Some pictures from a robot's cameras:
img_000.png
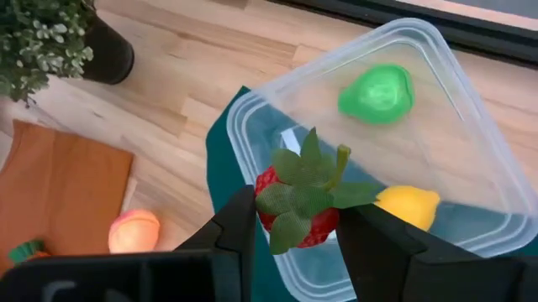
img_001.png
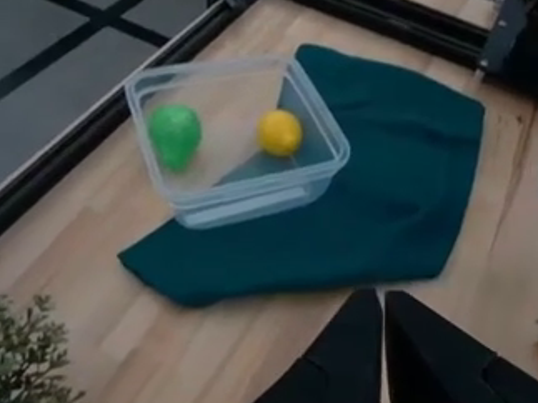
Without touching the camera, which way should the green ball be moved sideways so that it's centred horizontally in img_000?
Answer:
left
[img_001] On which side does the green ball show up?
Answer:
left
